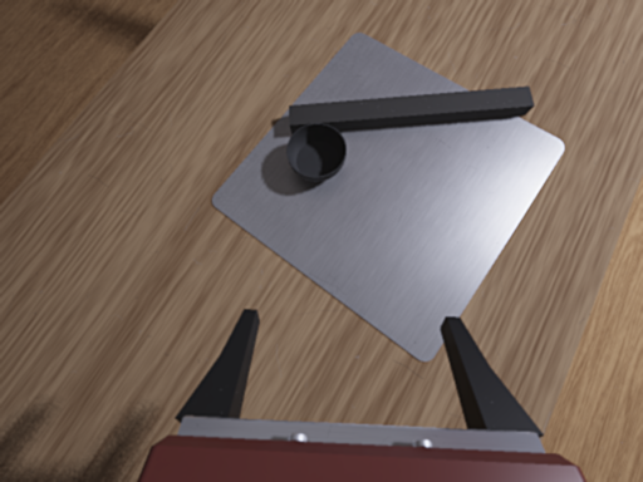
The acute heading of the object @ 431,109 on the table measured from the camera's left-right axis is 3 degrees.
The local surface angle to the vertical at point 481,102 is 90 degrees.
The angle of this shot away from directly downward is 14 degrees.
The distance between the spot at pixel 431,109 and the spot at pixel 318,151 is 5 inches.
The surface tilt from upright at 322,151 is 90 degrees.
